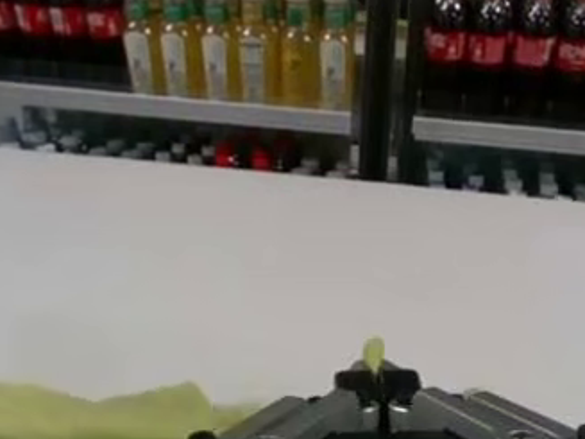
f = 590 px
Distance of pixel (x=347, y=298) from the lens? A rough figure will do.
39 centimeters.

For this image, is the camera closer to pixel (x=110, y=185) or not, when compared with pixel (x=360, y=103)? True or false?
True.

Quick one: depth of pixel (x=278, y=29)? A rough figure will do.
107 centimeters.

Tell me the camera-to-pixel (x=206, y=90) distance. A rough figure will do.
113 centimeters.

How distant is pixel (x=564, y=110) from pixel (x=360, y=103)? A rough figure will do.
35 centimeters.

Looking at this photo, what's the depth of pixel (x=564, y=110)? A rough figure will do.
97 centimeters.

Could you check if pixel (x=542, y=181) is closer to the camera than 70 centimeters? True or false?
False.

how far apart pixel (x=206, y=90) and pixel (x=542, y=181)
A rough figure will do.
66 centimeters.

